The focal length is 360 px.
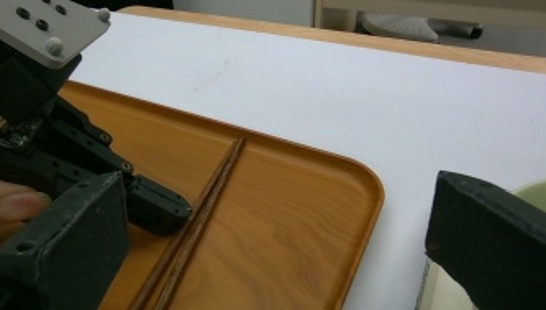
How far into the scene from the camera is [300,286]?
0.621 feet

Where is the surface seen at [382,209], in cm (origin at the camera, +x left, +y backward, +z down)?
(-7.1, -23.6, 3.5)

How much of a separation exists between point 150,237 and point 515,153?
0.269 metres

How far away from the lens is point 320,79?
0.380 meters

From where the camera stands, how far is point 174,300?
0.182 m

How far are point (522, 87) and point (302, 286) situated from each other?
0.302m

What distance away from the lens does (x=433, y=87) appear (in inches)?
14.08

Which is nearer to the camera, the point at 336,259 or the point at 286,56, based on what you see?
the point at 336,259

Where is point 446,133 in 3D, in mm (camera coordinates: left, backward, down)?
(-140, -299, -17)

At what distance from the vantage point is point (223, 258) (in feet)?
0.668

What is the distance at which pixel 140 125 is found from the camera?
317 millimetres

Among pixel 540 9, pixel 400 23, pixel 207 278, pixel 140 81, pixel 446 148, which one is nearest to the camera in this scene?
pixel 207 278

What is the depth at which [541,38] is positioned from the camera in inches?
75.89

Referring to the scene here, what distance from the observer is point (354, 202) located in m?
0.238

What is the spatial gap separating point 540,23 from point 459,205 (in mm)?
1432

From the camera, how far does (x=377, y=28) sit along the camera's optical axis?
1847mm

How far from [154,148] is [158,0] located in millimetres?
1426

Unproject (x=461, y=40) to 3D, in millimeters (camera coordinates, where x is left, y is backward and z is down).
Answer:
(-957, -1901, -585)

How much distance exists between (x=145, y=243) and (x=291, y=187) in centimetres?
10.3

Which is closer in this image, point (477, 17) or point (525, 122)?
point (525, 122)

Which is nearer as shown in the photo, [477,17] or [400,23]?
[477,17]

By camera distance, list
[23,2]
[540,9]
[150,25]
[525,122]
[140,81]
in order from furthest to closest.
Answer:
[540,9] > [150,25] > [140,81] > [525,122] > [23,2]

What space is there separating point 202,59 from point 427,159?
0.279m
